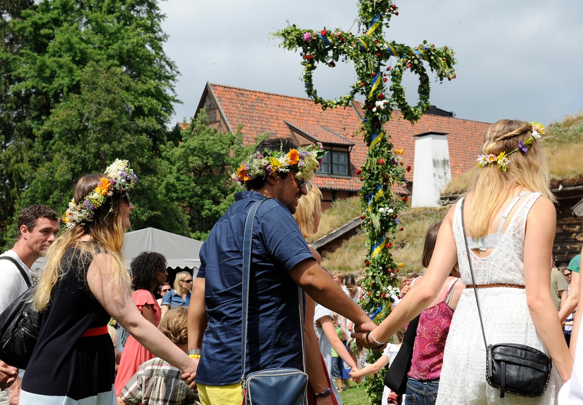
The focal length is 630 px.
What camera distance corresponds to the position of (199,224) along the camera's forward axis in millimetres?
29764

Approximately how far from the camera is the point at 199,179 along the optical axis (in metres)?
28.4

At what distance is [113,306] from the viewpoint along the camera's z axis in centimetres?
329

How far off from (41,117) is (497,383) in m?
30.8

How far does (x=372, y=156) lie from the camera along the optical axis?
7981 mm

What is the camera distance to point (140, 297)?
5617 mm

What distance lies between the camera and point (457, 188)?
62.8 feet

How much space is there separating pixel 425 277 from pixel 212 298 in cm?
107

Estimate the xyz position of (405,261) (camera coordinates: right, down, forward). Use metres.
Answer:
(3.43, 1.77, 18.83)

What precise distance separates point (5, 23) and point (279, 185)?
104 ft

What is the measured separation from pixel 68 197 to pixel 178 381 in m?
20.2

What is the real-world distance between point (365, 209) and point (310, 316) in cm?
452

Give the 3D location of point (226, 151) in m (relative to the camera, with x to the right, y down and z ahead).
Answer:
(-2.93, -2.31, 28.22)

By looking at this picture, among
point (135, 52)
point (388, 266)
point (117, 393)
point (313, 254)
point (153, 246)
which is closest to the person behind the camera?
point (313, 254)

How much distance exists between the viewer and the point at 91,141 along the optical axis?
23.1 meters

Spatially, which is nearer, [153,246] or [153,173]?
[153,246]

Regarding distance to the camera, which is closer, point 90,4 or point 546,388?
point 546,388

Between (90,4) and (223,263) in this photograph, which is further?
(90,4)

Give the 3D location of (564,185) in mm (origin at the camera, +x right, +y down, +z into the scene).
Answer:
(6637, -406, 15253)

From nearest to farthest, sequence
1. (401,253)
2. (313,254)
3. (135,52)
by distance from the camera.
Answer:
(313,254), (401,253), (135,52)

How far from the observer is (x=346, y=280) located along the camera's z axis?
43.3 ft

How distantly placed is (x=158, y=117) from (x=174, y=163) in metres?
2.46

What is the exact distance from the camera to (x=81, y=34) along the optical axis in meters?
28.1
